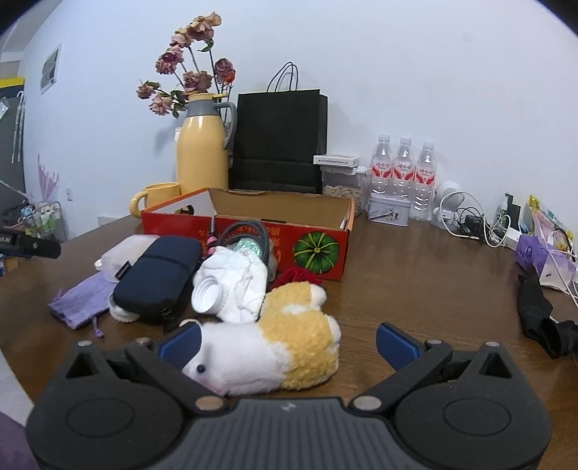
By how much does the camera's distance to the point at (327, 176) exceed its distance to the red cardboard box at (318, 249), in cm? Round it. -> 31
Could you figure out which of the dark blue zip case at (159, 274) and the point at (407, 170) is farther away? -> point at (407, 170)
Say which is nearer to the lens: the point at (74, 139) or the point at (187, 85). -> point at (187, 85)
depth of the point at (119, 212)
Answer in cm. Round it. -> 114
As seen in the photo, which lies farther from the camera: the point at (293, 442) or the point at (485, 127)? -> point at (485, 127)
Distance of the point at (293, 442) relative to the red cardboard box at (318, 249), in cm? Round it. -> 30
